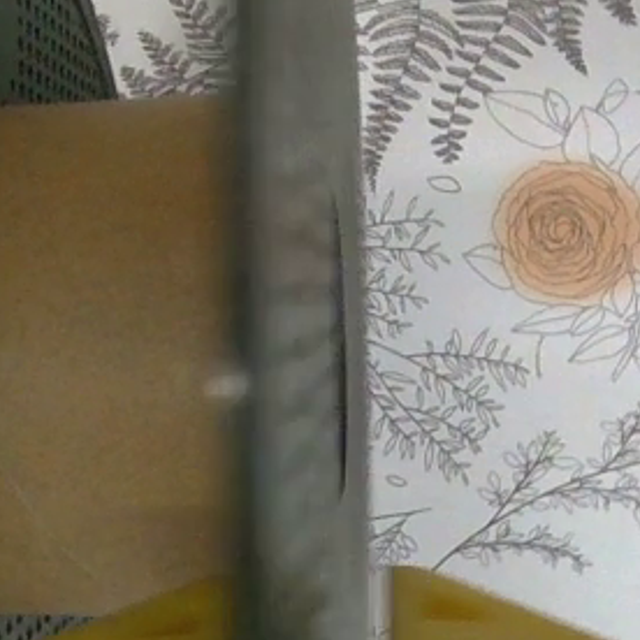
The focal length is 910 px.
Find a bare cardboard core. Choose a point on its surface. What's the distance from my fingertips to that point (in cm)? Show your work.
Where the fingertips would meet: pixel (308, 615), depth ~ 9.4 cm
Bare cardboard core: pixel (54, 318), depth ~ 12.1 cm
Ahead = object depth - fingertip depth = 12.1 - 9.4 = 2.7 cm
Right of the fingertips ~ -3.3 cm
Down from the fingertips ~ -3.0 cm
Straight-line distance = sqrt(ahead**2 + right**2 + down**2) = sqrt(2.7**2 + (-3.3)**2 + (-3.0)**2) = 5.2 cm
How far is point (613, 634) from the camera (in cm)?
24.3
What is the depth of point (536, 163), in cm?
25.4
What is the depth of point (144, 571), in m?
0.12
